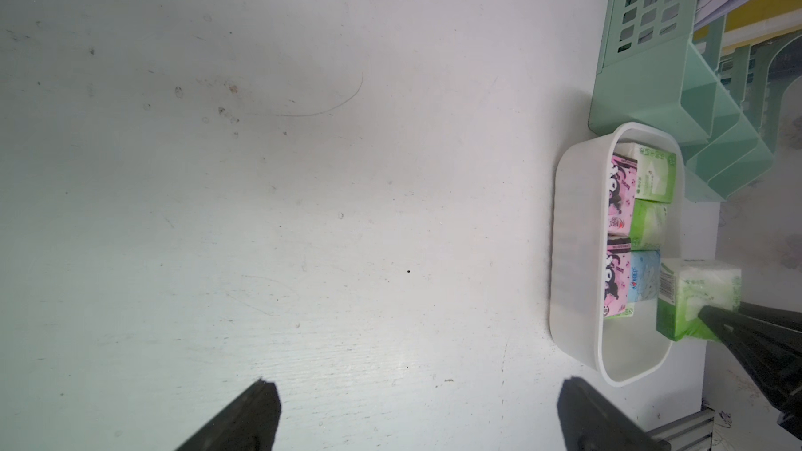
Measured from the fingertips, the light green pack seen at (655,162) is 35.6 centimetres away.
